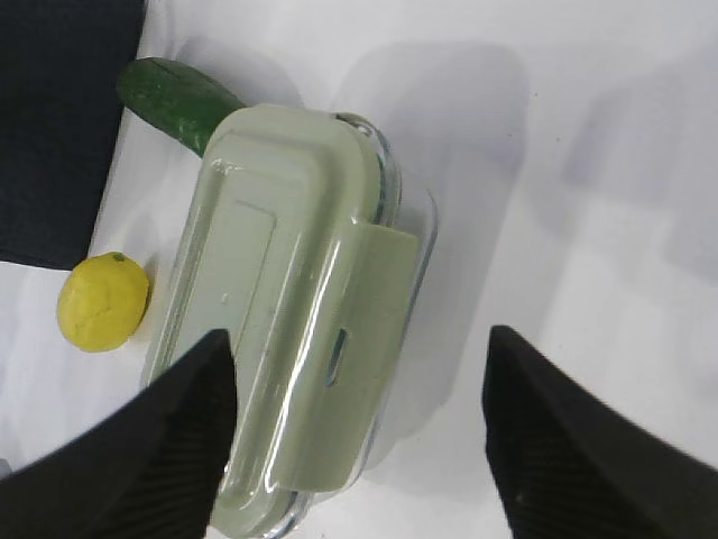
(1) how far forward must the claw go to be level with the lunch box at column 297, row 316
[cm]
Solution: Estimated 4.8 cm.
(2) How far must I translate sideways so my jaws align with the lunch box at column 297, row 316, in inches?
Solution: Something like 0.7 in left.
